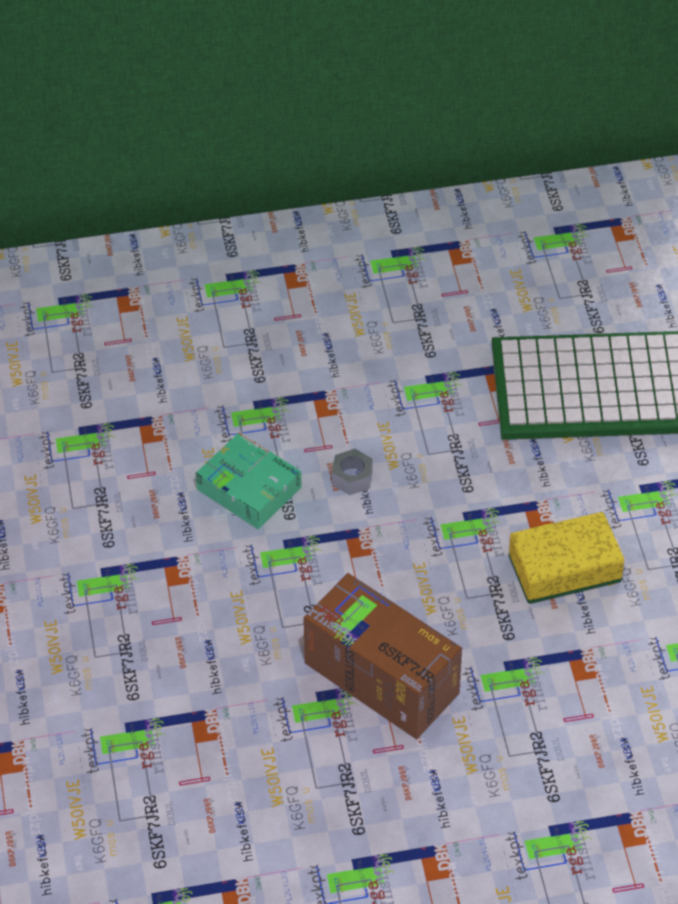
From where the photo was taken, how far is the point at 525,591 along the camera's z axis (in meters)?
2.384

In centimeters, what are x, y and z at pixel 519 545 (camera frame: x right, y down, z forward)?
(17.4, 9.0, 238.6)

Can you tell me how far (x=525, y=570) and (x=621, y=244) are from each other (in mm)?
479

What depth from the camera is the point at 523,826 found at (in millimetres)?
2235

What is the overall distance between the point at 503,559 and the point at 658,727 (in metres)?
0.237

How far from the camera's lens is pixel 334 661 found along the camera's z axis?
230.2 centimetres

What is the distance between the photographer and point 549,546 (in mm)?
2385

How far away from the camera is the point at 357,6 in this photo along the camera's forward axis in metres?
2.547

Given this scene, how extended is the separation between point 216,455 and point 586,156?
61.0 centimetres

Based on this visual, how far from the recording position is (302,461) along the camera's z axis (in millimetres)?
2499

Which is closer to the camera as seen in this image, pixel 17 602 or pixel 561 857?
pixel 561 857

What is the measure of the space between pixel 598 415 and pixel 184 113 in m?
0.545

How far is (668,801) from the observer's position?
2.251 m

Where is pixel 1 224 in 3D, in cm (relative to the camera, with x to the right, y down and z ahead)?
(-36.8, -24.8, 269.5)

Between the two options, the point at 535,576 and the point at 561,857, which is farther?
the point at 535,576

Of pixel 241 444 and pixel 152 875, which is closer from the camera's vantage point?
pixel 152 875

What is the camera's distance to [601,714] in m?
2.309

